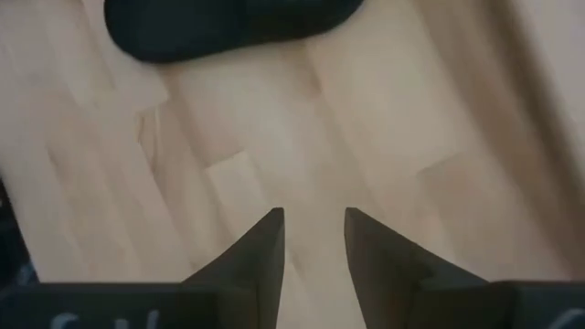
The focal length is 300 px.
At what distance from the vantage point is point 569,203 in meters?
0.27

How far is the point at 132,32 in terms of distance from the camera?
0.874ft

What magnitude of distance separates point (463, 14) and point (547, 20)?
0.07 m

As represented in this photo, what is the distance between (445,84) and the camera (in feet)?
0.91

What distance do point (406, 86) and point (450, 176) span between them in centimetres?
9.3

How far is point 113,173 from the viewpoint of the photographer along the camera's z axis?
29.4 cm

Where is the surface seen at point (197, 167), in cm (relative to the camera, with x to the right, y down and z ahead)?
(-9.0, 0.1, 28.9)

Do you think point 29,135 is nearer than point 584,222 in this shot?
No

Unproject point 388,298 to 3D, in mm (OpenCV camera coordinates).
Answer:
(24, 32, 71)

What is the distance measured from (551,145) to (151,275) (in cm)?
39.2

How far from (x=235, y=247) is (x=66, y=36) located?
352 mm

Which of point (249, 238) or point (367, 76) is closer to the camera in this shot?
point (249, 238)

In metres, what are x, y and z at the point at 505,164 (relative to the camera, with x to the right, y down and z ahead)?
(0.197, -0.002, 0.271)

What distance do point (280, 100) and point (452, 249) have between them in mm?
211

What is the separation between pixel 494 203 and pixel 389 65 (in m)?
0.16

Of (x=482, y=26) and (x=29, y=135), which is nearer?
(x=482, y=26)

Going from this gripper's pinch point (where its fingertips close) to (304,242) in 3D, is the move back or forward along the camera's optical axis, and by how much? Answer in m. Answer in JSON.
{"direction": "forward", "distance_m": 0.170}

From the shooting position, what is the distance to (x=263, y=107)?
287 mm

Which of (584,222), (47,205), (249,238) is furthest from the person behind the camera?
(47,205)

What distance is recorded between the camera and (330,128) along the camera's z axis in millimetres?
282

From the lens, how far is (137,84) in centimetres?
29.6

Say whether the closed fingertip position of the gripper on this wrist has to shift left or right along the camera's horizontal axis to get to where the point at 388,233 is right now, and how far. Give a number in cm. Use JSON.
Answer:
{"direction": "right", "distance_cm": 1.8}

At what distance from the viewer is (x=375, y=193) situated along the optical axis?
0.908 feet

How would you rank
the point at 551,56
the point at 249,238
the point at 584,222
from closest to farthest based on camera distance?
1. the point at 249,238
2. the point at 551,56
3. the point at 584,222

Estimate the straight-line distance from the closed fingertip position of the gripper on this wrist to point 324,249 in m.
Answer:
0.18

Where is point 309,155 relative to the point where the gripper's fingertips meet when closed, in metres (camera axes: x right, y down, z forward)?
(0.007, -0.029, 0.173)

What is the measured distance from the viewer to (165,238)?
288mm
